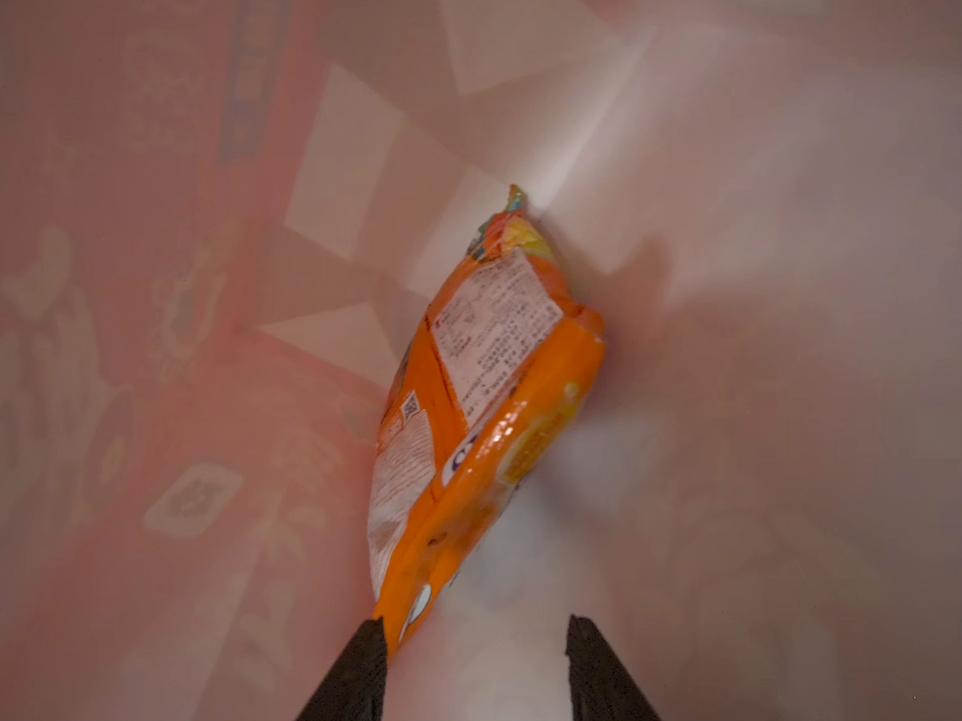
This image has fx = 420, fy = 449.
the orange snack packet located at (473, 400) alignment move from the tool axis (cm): left 0.3, then up 1.8
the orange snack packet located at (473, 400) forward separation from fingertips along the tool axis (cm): 7.3
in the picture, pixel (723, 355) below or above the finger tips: above
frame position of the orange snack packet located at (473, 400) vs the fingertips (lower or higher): higher
